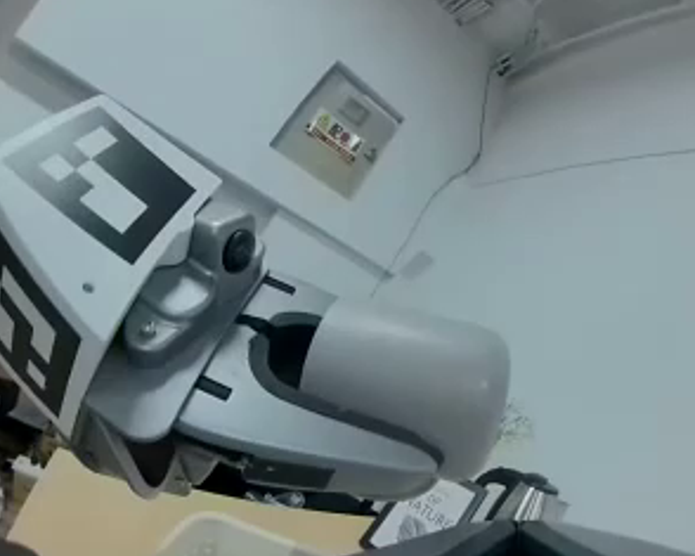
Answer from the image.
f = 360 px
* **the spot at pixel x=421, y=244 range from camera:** 1.92 m
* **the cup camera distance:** 0.14 m
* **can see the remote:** no
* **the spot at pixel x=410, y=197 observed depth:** 1.98 m
